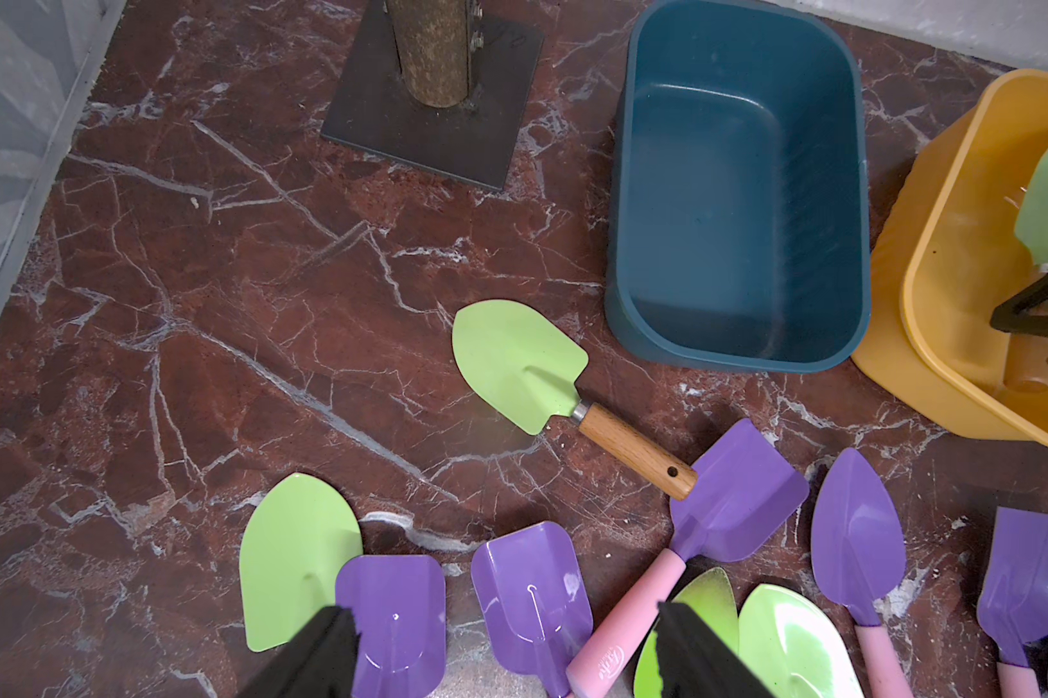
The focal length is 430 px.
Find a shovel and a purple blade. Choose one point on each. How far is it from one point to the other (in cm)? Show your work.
Shovel: at (524, 568), depth ≈ 27.3 cm
Purple blade: at (392, 589), depth ≈ 26.9 cm
Difference in the image plane ≈ 8.4 cm
Depth difference = 27.3 − 26.9 = 0.4 cm
Total distance = √(difference in the image plane² + depth difference²) = √(8.4² + 0.4²) = 8.4 cm
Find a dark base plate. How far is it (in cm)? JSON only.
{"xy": [460, 140], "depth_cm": 33.7}
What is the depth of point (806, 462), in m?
0.322
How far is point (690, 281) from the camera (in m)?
0.333
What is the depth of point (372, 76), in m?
0.339
